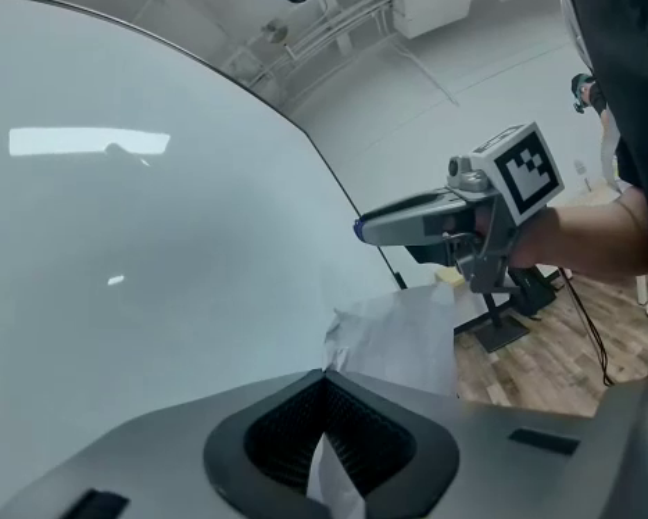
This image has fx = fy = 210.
camera-to-spot at pixel (394, 81) distance: 1.828 metres
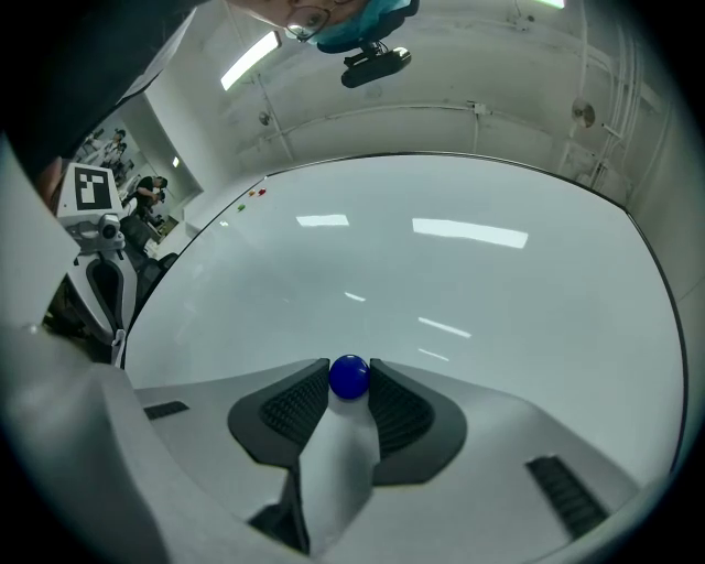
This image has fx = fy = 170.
camera-to-spot at pixel (424, 328) distance: 0.119 metres
